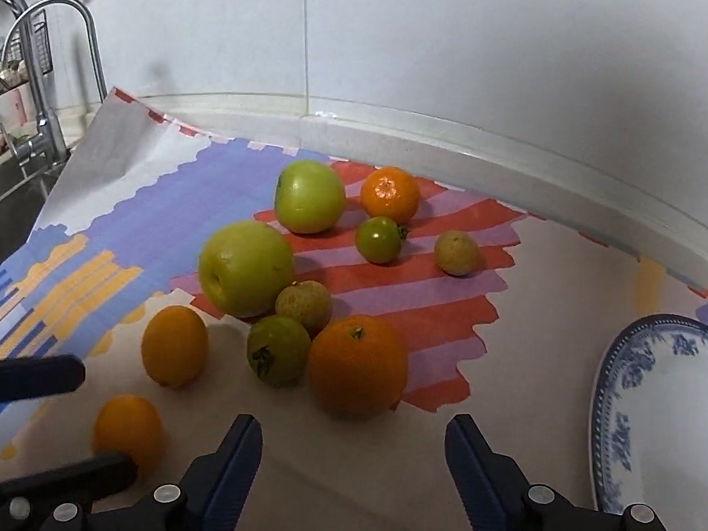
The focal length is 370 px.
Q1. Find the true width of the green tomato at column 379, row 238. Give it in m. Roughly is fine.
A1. 0.03 m

